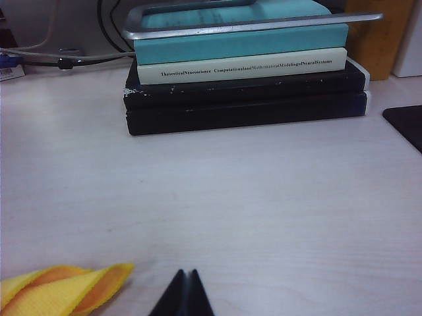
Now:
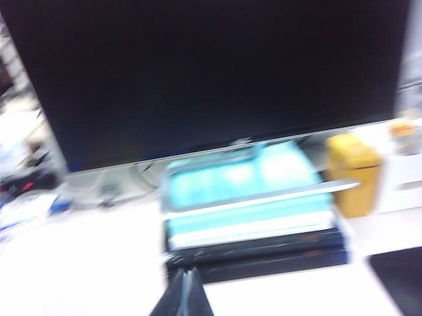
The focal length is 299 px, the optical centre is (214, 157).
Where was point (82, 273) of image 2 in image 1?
[23, 121]
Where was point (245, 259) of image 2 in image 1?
[231, 101]
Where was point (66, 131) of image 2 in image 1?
out of view
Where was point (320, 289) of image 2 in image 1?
[325, 138]
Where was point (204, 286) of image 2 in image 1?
[176, 134]
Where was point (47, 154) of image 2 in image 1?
out of view
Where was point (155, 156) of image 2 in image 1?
out of view
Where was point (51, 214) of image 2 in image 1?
out of view
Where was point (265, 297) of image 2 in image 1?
[253, 144]
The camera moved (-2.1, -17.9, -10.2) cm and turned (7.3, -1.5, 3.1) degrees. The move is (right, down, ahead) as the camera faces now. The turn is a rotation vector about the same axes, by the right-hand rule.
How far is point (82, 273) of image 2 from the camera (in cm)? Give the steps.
Same point in image 1: (23, 121)
Lens distortion: small
With the camera's turn undone = (23, 121) rotated by (-7.3, 1.5, -3.1) degrees = (34, 169)
Shift in y = 169 - 273 = -104 px
Pixels from centre = 169 - 157 = 12 px
Depth = (focal length * move down - pixels from centre * move ahead) / shift = (299 * (-17.9) - 12 * (-10.2)) / (-104) = (-5352.1 - (-122.4)) / (-104) = -5229.7 / (-104) = 50.3 cm
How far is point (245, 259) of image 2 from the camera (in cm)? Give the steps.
Same point in image 1: (231, 101)
Lens distortion: small
With the camera's turn undone = (231, 101) rotated by (-7.3, 1.5, -3.1) degrees = (237, 139)
Shift in y = 139 - 259 = -120 px
Pixels from centre = 139 - 157 = -18 px
Depth = (focal length * move down - pixels from centre * move ahead) / shift = (299 * (-17.9) - (-18) * (-10.2)) / (-120) = (-5352.1 - 183.6) / (-120) = -5535.7 / (-120) = 46.1 cm
